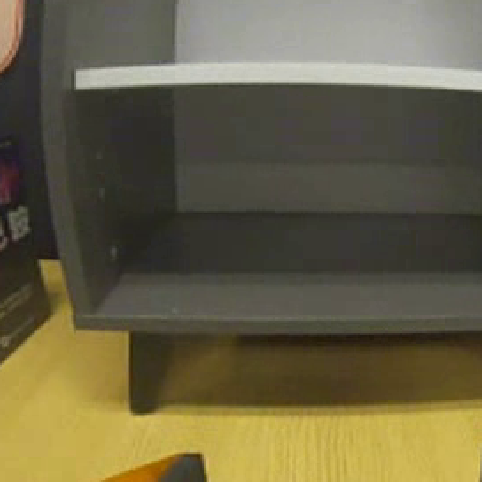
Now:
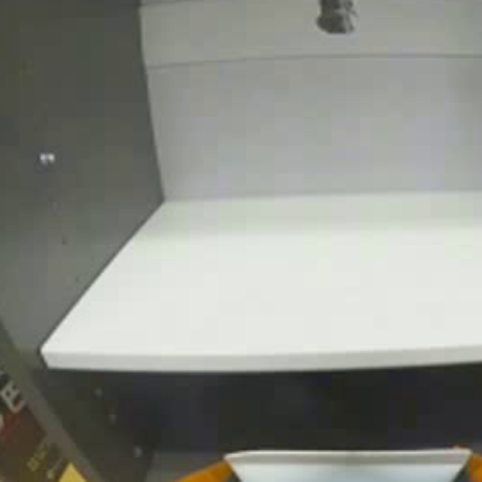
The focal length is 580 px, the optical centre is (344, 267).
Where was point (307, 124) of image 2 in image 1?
[305, 22]
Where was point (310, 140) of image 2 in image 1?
[307, 35]
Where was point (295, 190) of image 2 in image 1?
[289, 77]
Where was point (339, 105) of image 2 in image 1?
[333, 8]
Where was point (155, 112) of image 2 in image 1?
[179, 5]
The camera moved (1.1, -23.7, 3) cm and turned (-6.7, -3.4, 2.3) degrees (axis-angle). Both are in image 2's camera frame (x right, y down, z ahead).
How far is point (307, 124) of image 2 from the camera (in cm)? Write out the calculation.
In image 1: (305, 22)
Lens distortion: too large to triangulate
Depth ≈ 55.1 cm
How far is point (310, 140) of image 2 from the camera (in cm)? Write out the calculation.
In image 1: (307, 35)
Lens distortion: too large to triangulate
Depth ≈ 56.0 cm
